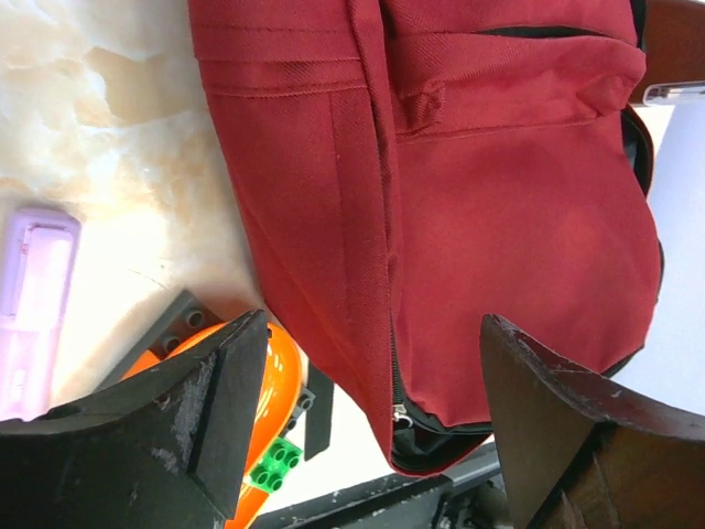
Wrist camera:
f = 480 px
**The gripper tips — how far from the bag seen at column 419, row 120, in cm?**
11.5 cm

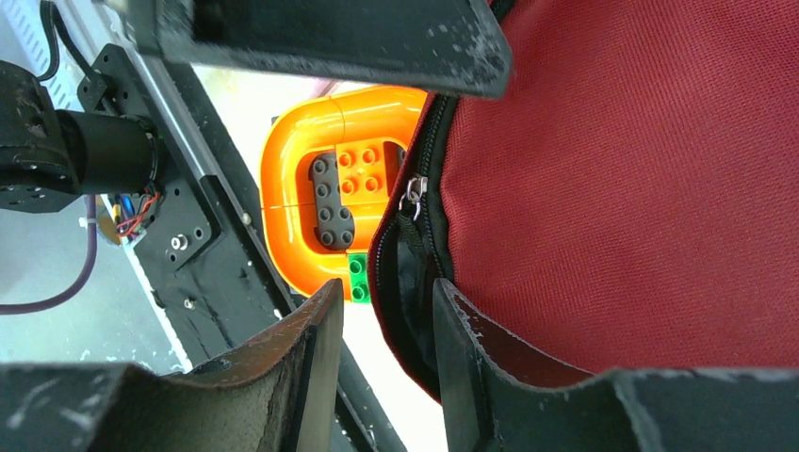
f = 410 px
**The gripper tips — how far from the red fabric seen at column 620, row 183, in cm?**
8.6 cm

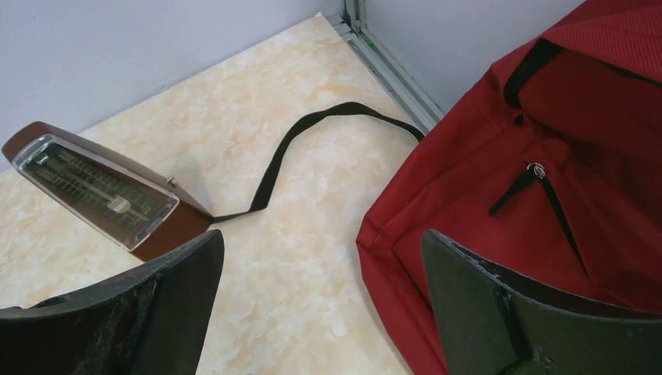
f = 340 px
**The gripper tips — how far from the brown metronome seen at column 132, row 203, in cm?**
28.1 cm

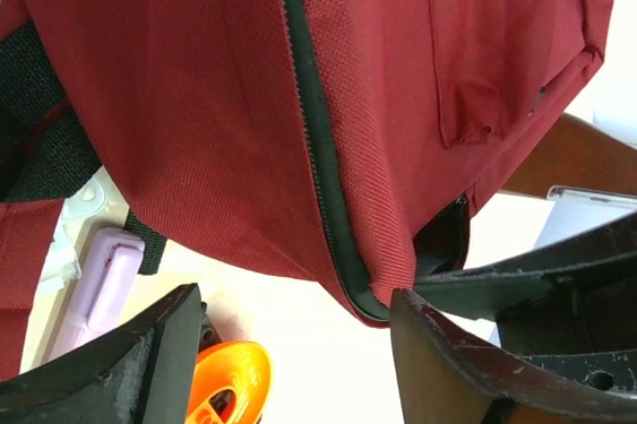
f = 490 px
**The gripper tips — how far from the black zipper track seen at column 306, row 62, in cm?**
7.2 cm

